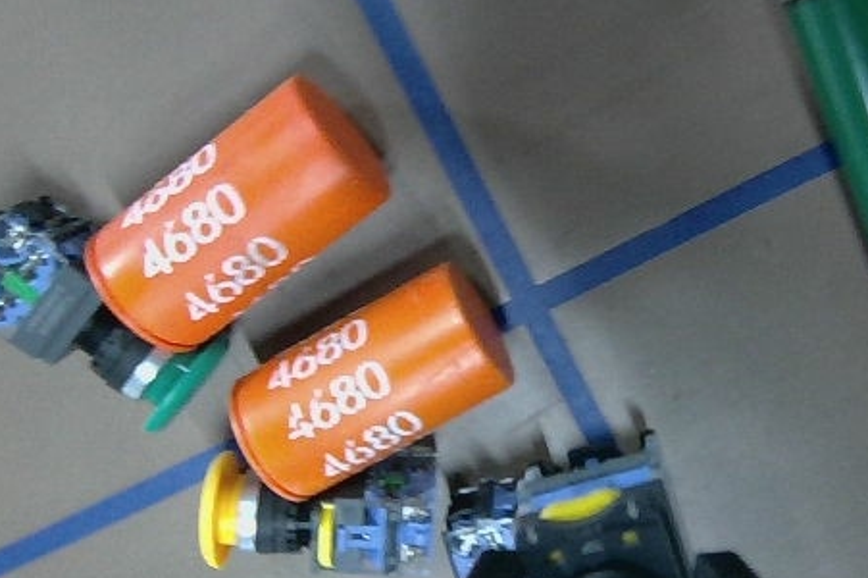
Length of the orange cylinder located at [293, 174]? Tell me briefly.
Lengthwise, the orange cylinder located at [293, 174] comes in at around 8.8 cm.

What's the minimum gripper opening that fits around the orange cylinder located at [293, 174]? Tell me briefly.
The real width of the orange cylinder located at [293, 174] is roughly 4.2 cm.

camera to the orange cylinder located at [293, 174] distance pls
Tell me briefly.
Along the camera's viewing axis, the orange cylinder located at [293, 174] is 24.8 cm out.

